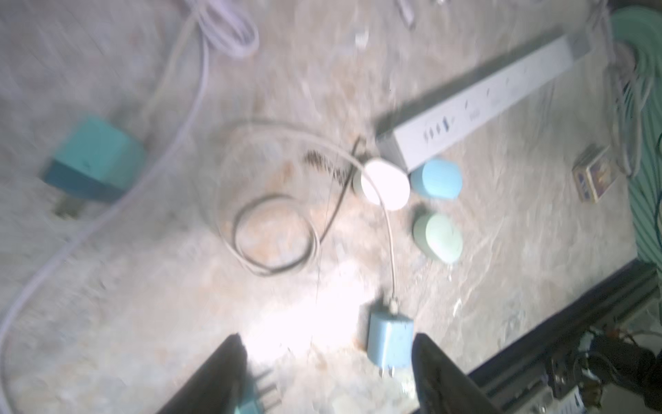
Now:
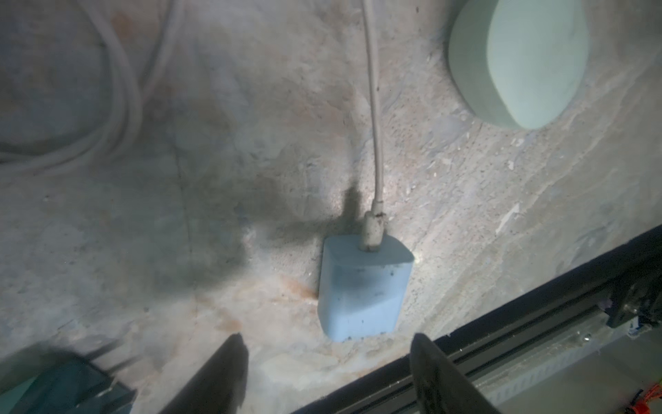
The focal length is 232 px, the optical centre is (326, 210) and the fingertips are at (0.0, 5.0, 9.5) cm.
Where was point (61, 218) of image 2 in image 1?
[274, 297]
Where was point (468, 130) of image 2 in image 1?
[427, 262]
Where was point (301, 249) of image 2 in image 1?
[359, 319]
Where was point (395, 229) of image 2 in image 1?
[402, 309]
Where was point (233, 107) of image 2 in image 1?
[340, 255]
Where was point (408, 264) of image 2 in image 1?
[412, 322]
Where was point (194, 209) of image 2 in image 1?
[320, 294]
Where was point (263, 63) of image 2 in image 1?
[351, 240]
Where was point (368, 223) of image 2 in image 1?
[391, 303]
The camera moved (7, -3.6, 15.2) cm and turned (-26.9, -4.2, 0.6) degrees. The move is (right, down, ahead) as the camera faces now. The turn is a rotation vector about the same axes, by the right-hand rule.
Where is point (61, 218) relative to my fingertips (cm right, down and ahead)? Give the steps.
Match in image 1: (274, 297)
Lens distortion: small
With the camera's turn undone = (274, 297) rotated by (26.9, 4.2, -0.6) degrees = (295, 184)
Parallax in x = 295 − 61 = 234 px
Pixels from centre = 295 − 326 = -31 px
Depth = (focal length × move right − pixels from centre × move ahead) / parallax = (232 × 7 − (-31) × 15.2) / 234 = (1624 − (-471.2)) / 234 = 2095.2 / 234 = 9.0 cm
Right of the camera = (x − centre x) × depth / focal length = (61 − 326) × 9.0 / 232 = -10.3 cm
Down from the camera = (y − centre y) × depth / focal length = (218 − 210) × 9.0 / 232 = 0.3 cm
From the fingertips = (right, down, depth) − fingertips = (-10.3, 0.3, 9.0) − (0.0, 5.0, 9.5) = (-10.3, -4.7, -0.5) cm
Between the fingers? no
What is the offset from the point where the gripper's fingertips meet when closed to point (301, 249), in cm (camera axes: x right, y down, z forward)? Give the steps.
Match in image 1: (359, 319)
Lens distortion: small
With the camera's turn undone = (359, 319) rotated by (26.9, 4.2, -0.6) degrees = (373, 203)
Parallax in x = 373 − 301 = 72 px
Pixels from centre = 373 − 326 = 47 px
Depth = (focal length × move right − pixels from centre × move ahead) / parallax = (232 × 7 − 47 × 15.2) / 72 = (1624 − 714.4) / 72 = 909.6 / 72 = 12.6 cm
Right of the camera = (x − centre x) × depth / focal length = (301 − 326) × 12.6 / 232 = -1.4 cm
Down from the camera = (y − centre y) × depth / focal length = (249 − 210) × 12.6 / 232 = 2.1 cm
From the fingertips = (right, down, depth) − fingertips = (-1.4, 2.1, 12.6) − (0.0, 5.0, 9.5) = (-1.4, -2.9, 3.1) cm
Between the fingers? no
